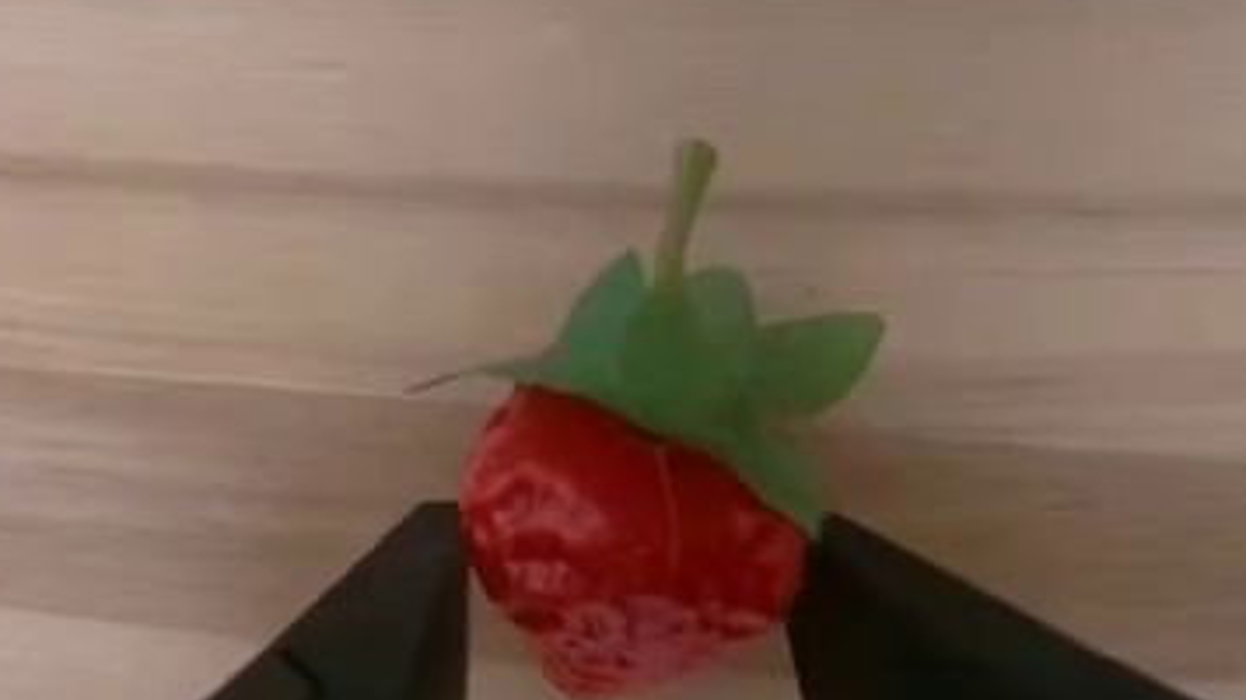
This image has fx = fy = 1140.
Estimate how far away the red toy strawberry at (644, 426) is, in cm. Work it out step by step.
Physical size ≈ 3.1 cm
Edge pixels: (553, 339), (803, 579)
Size in the image = sqrt((803 - 553)^2 + (579 - 339)^2) = 347 px
Depth = focal length * physical size / size in the image = 1140 * 3.1 / 347 = 10.2 cm
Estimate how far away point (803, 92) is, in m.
0.120
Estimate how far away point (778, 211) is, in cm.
12.1
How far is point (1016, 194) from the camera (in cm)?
11.7
